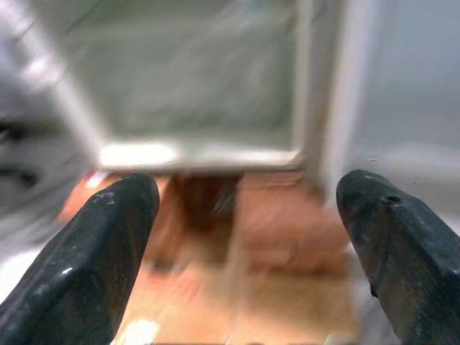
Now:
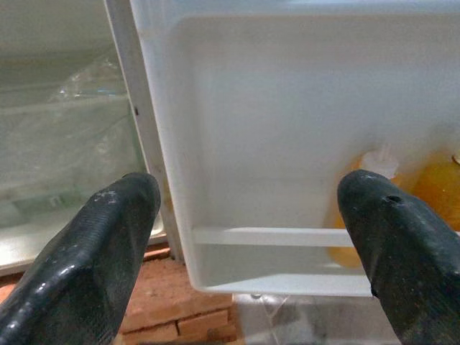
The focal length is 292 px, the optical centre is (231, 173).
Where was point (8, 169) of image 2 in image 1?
[177, 82]
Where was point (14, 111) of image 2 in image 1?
[194, 27]
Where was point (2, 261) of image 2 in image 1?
[160, 160]
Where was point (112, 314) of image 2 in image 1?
on the gripper
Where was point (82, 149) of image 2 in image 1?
[238, 71]
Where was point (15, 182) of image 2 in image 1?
[178, 95]
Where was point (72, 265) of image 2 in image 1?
on the gripper
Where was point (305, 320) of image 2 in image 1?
hidden
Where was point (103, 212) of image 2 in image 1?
on the gripper
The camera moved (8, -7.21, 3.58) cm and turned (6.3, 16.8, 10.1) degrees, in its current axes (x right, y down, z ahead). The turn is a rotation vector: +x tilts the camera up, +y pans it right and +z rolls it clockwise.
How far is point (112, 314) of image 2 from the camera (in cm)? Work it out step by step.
Same point in image 1: it moves with the camera, so can't triangulate
Depth ~ 6.8 cm
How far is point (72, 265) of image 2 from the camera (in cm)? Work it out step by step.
Same point in image 1: it moves with the camera, so can't triangulate
Depth ~ 5.6 cm
